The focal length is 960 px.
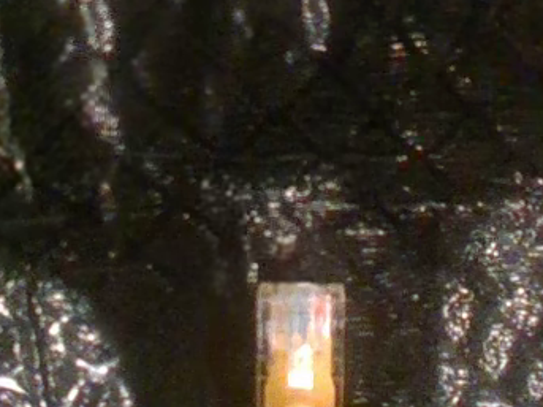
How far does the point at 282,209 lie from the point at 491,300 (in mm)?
33

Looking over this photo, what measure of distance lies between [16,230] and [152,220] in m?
0.02

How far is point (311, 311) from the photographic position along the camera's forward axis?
0.13 m

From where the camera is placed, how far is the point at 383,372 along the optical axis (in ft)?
0.45

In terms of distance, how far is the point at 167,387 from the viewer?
0.13 m

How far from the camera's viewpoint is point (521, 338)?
0.446ft

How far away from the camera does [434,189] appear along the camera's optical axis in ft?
0.41

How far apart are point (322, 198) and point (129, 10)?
3.3cm

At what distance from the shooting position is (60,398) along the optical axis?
0.13m

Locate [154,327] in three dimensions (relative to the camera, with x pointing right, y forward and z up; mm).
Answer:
(-16, 129, -17)

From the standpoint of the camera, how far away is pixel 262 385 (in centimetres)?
12.5

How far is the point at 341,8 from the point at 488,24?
18mm

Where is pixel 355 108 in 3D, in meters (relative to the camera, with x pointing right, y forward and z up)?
(0.010, 0.119, 0.012)

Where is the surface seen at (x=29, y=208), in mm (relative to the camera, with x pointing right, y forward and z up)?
(-30, 120, -1)

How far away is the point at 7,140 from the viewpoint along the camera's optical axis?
0.382 feet

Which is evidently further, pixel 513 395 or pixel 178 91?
pixel 513 395

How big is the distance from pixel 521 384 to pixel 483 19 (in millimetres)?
55

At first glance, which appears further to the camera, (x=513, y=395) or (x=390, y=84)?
(x=513, y=395)

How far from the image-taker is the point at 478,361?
0.449 ft
